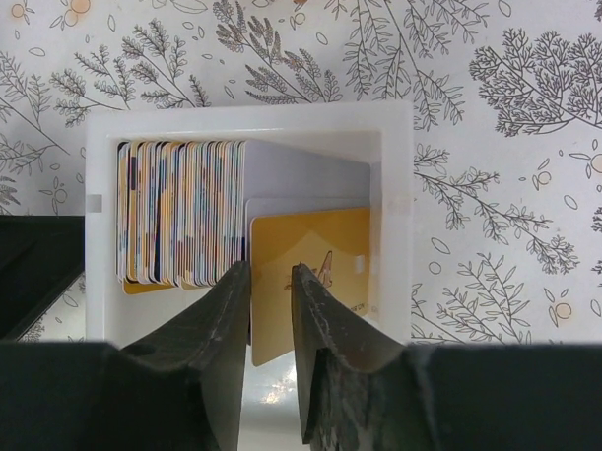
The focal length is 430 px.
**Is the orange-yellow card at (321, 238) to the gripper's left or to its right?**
Easy: right.

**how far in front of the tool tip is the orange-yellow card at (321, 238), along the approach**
Roughly 13 millimetres ahead of the tips.

